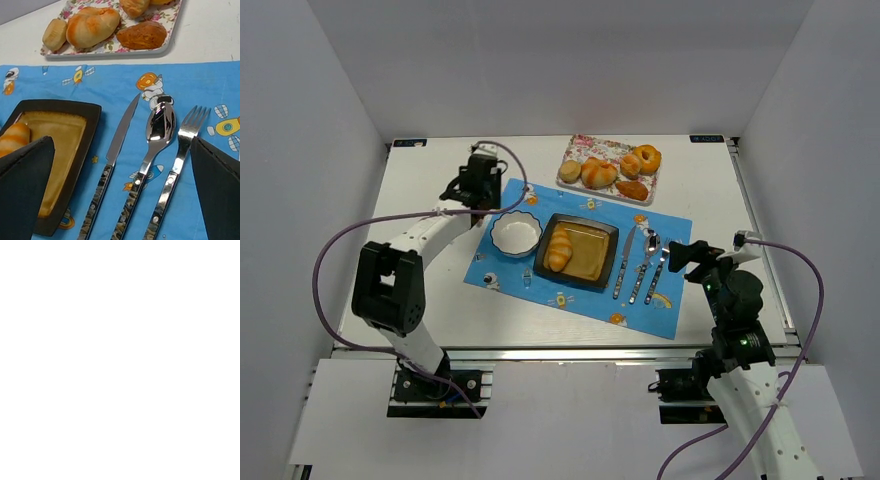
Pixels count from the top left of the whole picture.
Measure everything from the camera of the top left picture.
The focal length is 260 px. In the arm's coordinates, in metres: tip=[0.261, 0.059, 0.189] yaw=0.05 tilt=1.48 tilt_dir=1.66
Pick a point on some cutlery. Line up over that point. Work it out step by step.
Cutlery: at (159, 143)
Where the gripper would land: (191, 210)
Offset right in the picture ≈ -0.030 m
Offset up in the picture ≈ 0.084 m
Picture right, in the arm's axes = (cos(yaw), sin(yaw)) = (cos(0.05), sin(0.05)) = (0.999, 0.050)
Picture up, in the arm's axes = (-sin(yaw), cos(yaw)) = (-0.050, 0.999)
Move = offset right × picture right + offset up × picture up = -0.030 × (0.999, 0.050) + 0.084 × (-0.050, 0.999) = (-0.034, 0.082) m
New position = tip + move = (0.261, 0.059) + (-0.034, 0.082) = (0.227, 0.141) m
Length of the move = √((-0.034)² + 0.082²) = 0.089 m
Lined up before moving (within 0.02 m)? 0.089 ≥ 0.02, so no
